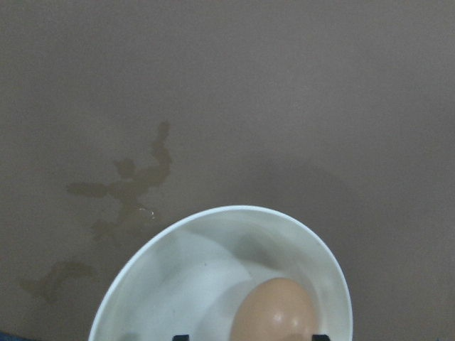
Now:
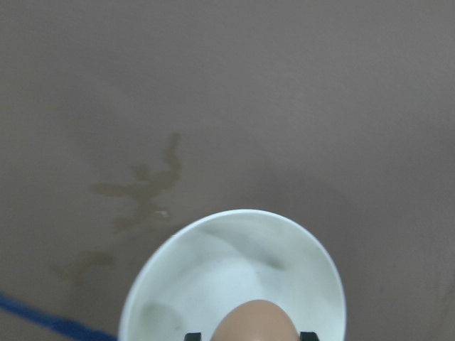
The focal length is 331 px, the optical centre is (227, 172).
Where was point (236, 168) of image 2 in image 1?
[233, 161]
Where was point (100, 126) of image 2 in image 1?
[75, 116]
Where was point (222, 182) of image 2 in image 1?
[218, 177]
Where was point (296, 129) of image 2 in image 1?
[298, 117]
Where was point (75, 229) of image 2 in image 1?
[49, 236]
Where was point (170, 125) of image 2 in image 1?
[157, 113]
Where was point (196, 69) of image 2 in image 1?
[186, 48]
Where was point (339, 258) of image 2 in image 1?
[346, 258]
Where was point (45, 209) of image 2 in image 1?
[11, 214]
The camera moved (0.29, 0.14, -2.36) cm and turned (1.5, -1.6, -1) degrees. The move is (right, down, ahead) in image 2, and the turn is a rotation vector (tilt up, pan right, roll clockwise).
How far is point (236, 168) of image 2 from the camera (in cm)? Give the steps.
Match in image 1: (233, 161)
Lens distortion: small
Corrected for the turn = (233, 161) rotated by (-1.5, 1.6, 1) degrees = (242, 170)
Shift in x = 242 - 236 = 6 px, too small to triangulate
Depth: about 21.1 cm
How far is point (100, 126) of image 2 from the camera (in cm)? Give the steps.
Match in image 1: (75, 116)
Lens distortion: small
Corrected for the turn = (75, 116) rotated by (-1.5, 1.6, 1) degrees = (88, 123)
Shift in x = 88 - 100 = -12 px
Pixels from centre = 88 - 227 = -139 px
Depth = (focal length * move right - pixels from centre * move ahead) / shift = (331 * 0.29 - (-139) * (-2.36)) / (-12) = (95.99 - 328.04) / (-12) = -232.05 / (-12) = 19.3 cm
